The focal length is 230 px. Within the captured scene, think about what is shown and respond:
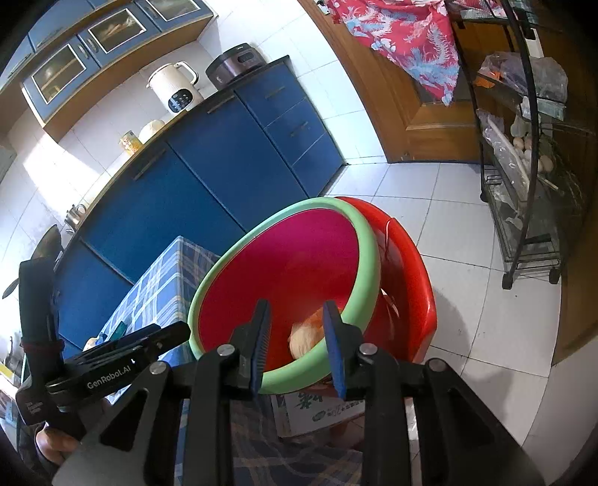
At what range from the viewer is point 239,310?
349 mm

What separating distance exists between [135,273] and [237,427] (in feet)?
2.37

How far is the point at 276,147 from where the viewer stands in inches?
39.78

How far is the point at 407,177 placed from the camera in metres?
1.02

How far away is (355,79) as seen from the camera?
32.77 inches

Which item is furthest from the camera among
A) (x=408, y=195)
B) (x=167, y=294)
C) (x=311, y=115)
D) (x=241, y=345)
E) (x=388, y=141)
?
(x=311, y=115)

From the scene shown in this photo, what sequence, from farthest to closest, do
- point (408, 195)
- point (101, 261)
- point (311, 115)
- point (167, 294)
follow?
1. point (311, 115)
2. point (408, 195)
3. point (101, 261)
4. point (167, 294)

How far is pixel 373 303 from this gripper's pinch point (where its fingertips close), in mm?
78

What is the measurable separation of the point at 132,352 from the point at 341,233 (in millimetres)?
262

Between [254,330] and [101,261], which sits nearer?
[254,330]

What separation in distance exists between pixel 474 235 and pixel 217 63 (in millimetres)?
1433

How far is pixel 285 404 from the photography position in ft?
1.21

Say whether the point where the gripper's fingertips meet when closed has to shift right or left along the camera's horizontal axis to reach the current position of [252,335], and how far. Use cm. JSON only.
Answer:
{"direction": "left", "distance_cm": 2.0}

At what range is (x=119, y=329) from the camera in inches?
13.09

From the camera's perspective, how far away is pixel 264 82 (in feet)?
2.90

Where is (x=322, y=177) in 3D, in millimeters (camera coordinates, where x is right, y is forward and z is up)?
(143, 1254, 399)

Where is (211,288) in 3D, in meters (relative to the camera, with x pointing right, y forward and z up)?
(-0.126, 0.315, -0.060)

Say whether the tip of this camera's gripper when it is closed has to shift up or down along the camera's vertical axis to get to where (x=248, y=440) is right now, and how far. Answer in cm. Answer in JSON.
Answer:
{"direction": "down", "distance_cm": 18.8}

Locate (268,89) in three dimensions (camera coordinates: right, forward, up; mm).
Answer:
(-139, 911, 759)

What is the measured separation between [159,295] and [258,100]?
0.94 m

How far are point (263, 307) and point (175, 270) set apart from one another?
330mm

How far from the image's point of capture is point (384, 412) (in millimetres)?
47

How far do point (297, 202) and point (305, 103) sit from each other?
1.851ft

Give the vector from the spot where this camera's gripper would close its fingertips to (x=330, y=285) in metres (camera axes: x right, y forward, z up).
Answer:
(0.057, 0.270, -0.031)

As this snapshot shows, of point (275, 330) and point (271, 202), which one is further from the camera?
point (271, 202)

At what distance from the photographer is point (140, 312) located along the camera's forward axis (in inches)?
13.65

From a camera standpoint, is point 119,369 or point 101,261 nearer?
point 119,369
